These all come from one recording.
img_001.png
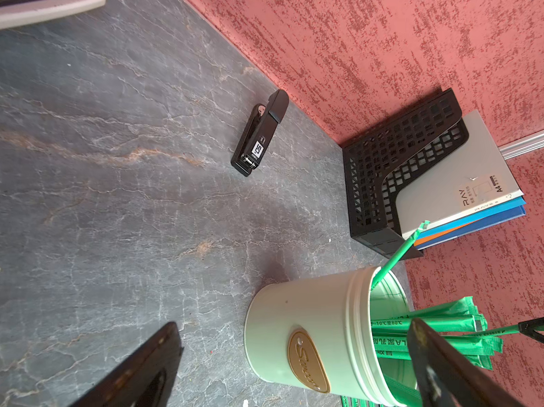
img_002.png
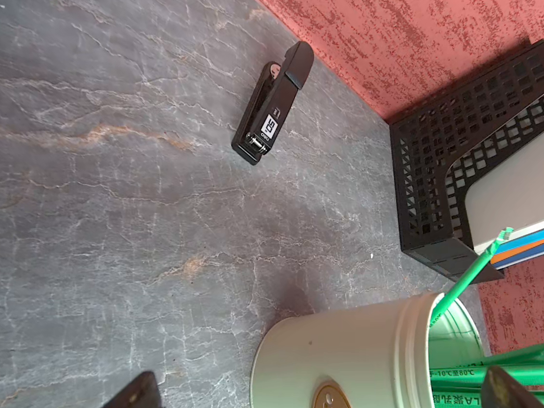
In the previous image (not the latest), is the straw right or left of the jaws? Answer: right
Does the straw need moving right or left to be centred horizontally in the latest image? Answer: left
